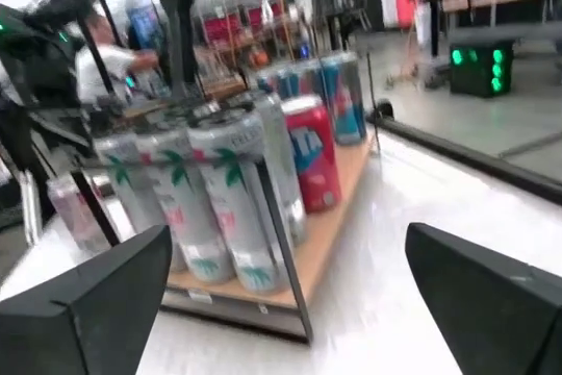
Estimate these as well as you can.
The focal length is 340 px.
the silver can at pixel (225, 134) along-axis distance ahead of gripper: 13.3 centimeters
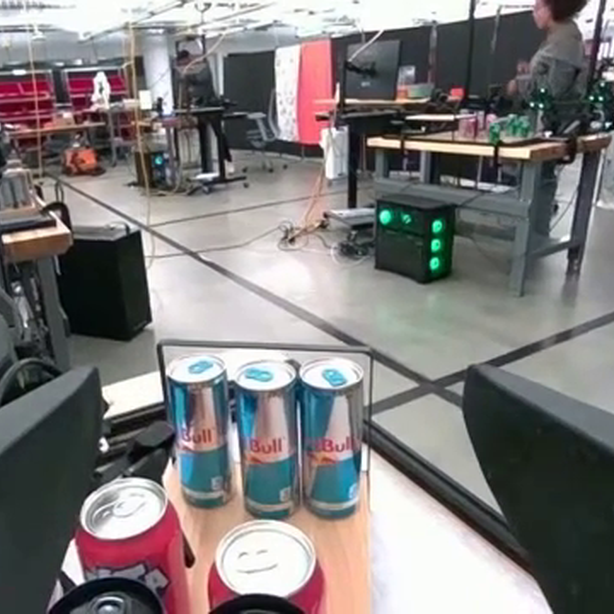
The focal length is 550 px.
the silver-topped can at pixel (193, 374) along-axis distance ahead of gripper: 32.5 centimeters
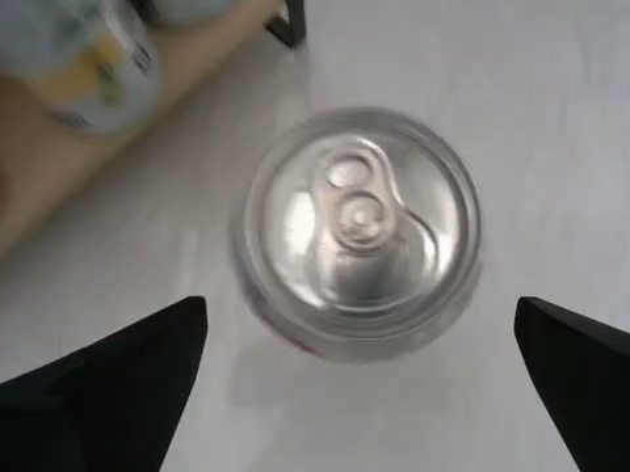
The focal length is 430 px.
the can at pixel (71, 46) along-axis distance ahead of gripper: 5.0 centimeters
